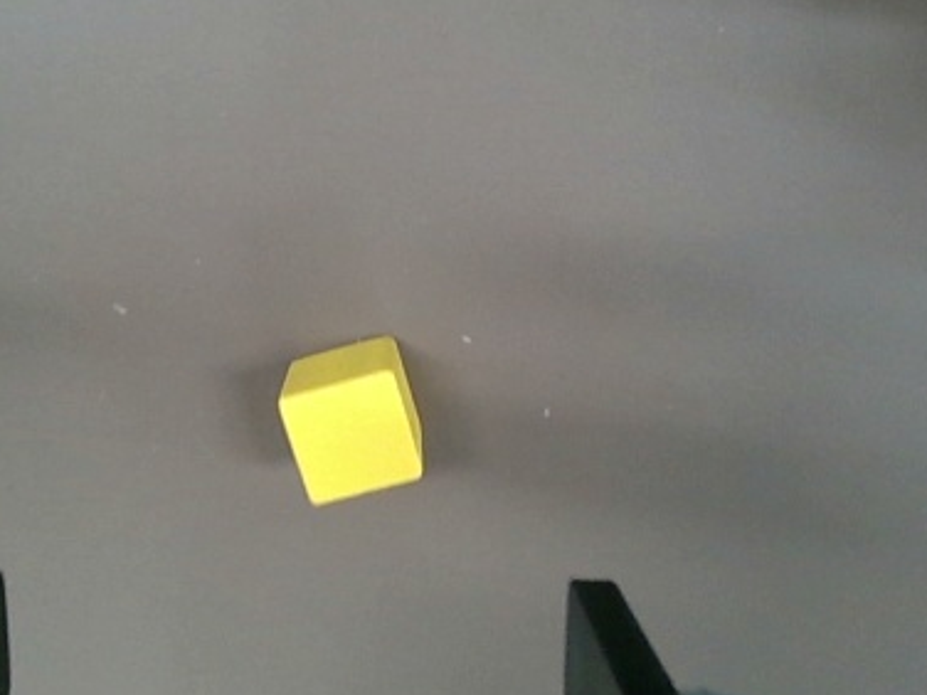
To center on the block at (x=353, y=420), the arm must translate right.
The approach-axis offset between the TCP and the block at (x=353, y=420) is 22 centimeters.
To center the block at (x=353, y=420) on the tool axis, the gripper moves 1 centimeter right and 3 centimeters down.
